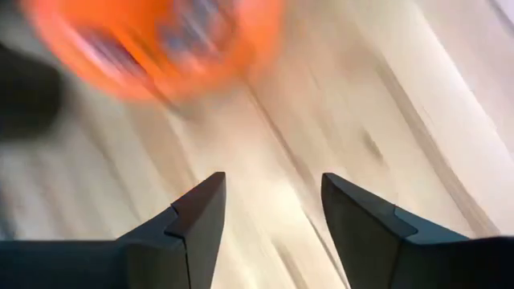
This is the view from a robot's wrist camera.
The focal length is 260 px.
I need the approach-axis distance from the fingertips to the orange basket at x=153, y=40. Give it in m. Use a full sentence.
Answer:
In the gripper's forward direction, the gap from the tips to the orange basket at x=153, y=40 measures 0.17 meters.
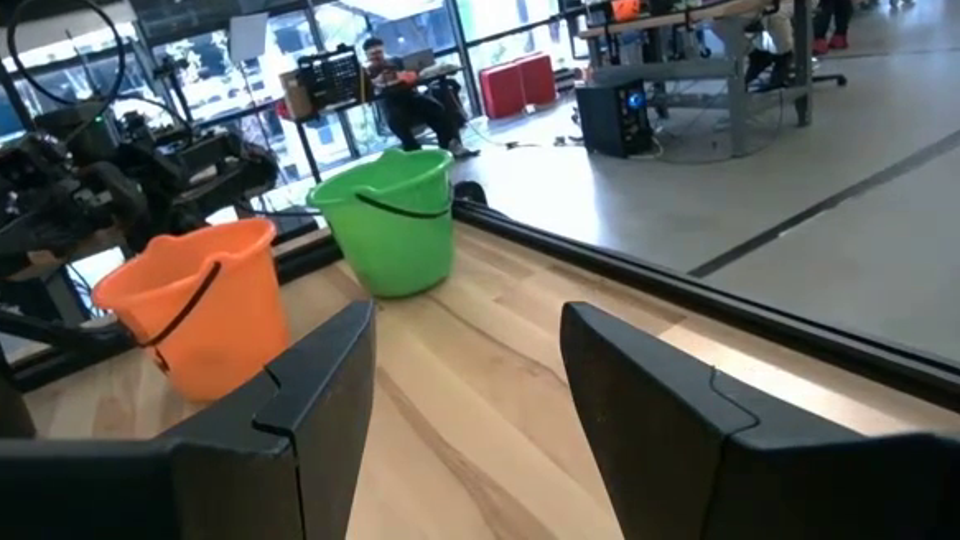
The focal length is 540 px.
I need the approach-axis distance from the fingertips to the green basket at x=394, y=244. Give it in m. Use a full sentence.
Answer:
In the gripper's forward direction, the gap from the tips to the green basket at x=394, y=244 measures 0.42 meters.
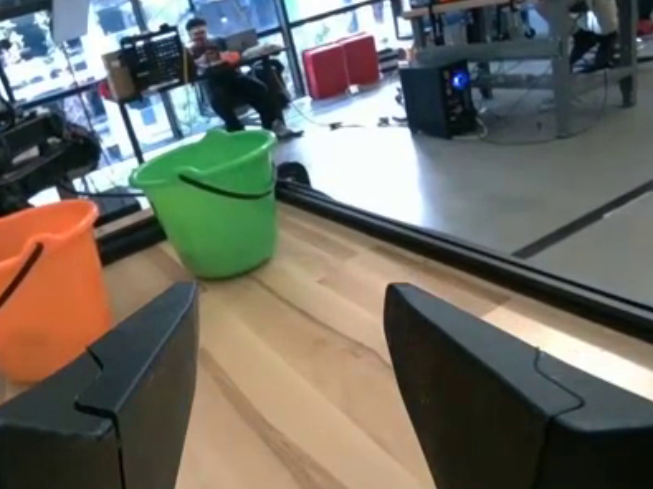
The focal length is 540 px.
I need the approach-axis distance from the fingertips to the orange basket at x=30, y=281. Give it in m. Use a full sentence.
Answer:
In the gripper's forward direction, the gap from the tips to the orange basket at x=30, y=281 measures 0.31 meters.
